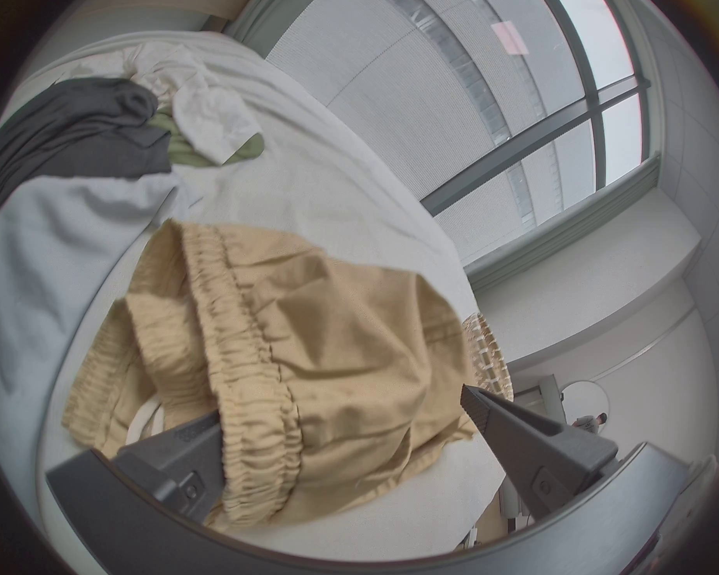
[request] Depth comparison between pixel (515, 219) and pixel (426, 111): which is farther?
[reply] Pixel (515, 219).
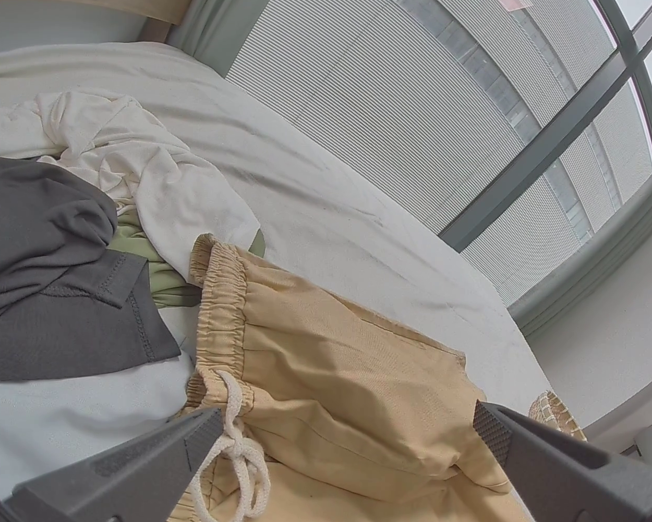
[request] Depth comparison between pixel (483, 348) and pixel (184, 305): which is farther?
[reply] Pixel (483, 348).
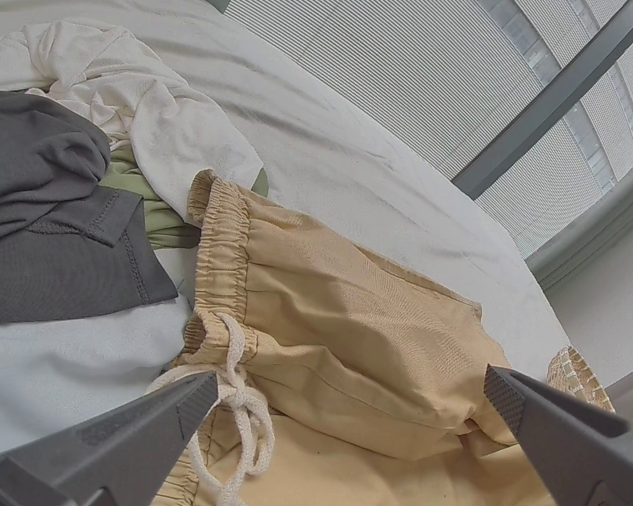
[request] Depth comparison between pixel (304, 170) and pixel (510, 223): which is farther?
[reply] Pixel (510, 223).
